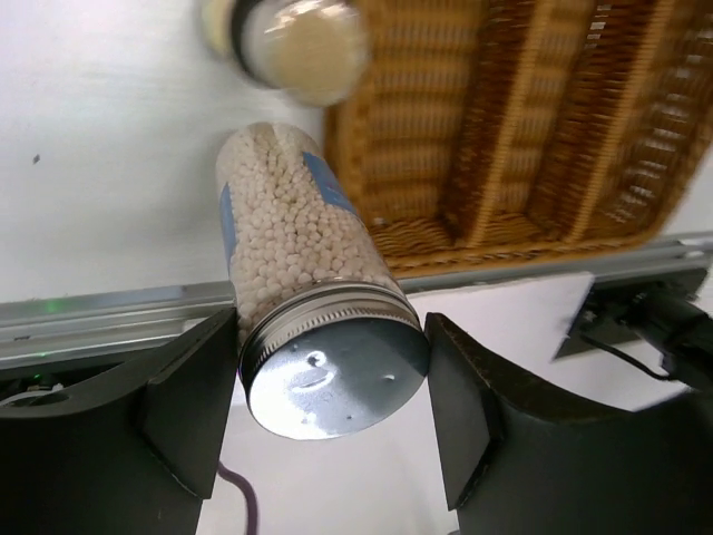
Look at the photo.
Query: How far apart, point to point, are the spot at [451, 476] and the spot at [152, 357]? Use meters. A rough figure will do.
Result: 0.08 m
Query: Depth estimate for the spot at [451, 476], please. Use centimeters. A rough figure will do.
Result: 11 cm
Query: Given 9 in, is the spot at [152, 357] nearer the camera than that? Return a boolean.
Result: true
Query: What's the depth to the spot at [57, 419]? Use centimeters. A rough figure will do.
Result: 6 cm
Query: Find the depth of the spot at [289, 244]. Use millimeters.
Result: 149 mm
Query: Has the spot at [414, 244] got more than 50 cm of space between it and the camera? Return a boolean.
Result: false
